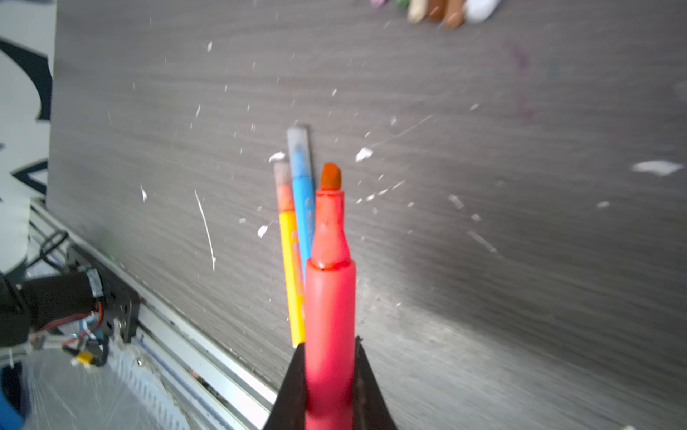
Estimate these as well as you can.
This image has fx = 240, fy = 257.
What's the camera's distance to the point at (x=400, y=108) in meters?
0.154m.

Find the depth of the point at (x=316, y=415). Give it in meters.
0.063m.

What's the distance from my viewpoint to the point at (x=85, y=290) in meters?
0.310m.

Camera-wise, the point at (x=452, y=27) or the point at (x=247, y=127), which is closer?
The point at (x=452, y=27).

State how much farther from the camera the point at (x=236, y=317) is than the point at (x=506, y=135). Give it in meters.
0.095m.

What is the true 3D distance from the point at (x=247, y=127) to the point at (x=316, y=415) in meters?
0.206m.

